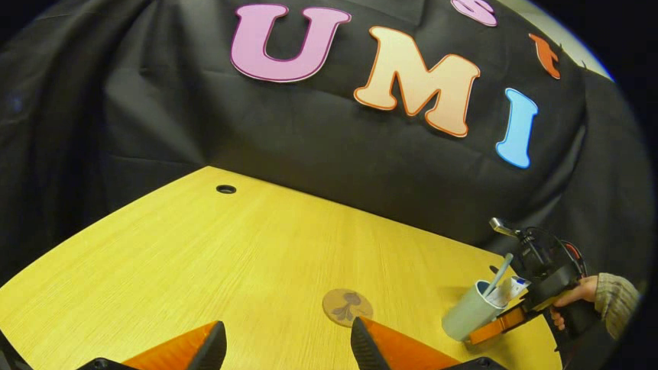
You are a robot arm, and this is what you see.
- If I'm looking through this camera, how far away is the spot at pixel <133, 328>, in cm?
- Around 16.3 cm.
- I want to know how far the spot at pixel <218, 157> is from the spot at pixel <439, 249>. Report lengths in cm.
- I'd say 70.5 cm.
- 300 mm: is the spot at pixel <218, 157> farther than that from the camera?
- Yes.
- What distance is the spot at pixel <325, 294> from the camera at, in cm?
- 33.8 cm or so.
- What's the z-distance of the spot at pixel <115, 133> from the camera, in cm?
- Its depth is about 51.7 cm.
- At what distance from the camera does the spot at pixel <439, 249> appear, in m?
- Close to 0.640 m.
